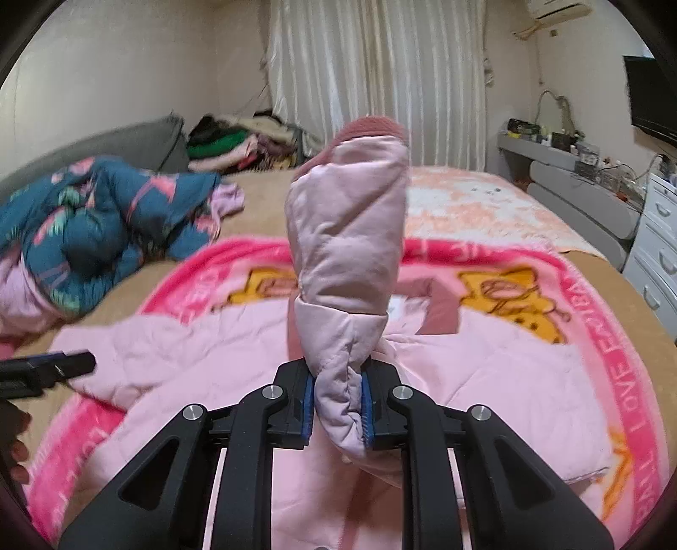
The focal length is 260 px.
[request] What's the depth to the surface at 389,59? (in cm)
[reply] 172 centimeters
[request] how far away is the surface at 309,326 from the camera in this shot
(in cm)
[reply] 9 centimeters
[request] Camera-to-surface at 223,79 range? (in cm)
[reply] 202 centimeters
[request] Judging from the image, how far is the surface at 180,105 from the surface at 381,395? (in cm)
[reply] 264 centimeters
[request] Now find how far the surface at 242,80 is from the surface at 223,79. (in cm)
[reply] 26 centimeters
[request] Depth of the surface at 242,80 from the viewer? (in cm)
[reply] 202 centimeters
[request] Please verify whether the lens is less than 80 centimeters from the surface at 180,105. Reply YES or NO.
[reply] NO
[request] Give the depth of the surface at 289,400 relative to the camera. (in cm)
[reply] 7 centimeters
